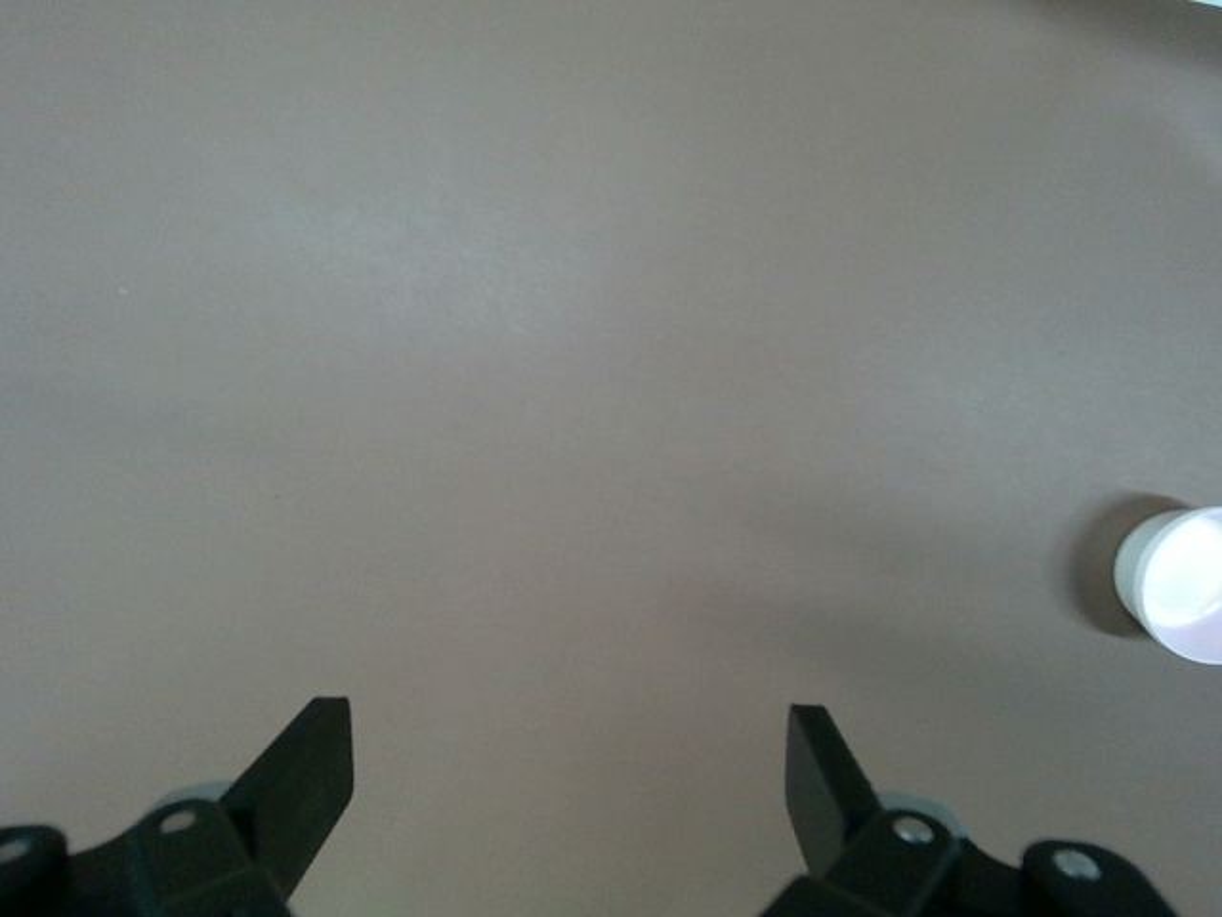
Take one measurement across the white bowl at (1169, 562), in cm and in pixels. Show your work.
True size: about 10.2 cm
Edges: (1168, 512), (1168, 646)
Apparent size = 646 - 512 = 134 px
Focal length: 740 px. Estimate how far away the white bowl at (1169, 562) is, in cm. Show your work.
Depth = focal length * true size / apparent size = 740 * 10.2 / 134 = 56.3 cm
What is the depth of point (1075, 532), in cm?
58.7
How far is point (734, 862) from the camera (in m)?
0.627
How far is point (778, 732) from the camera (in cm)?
61.2
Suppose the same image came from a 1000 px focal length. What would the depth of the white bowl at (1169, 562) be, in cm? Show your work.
Depth = focal length * true size / apparent size = 1000 * 10.2 / 134 = 76.1 cm
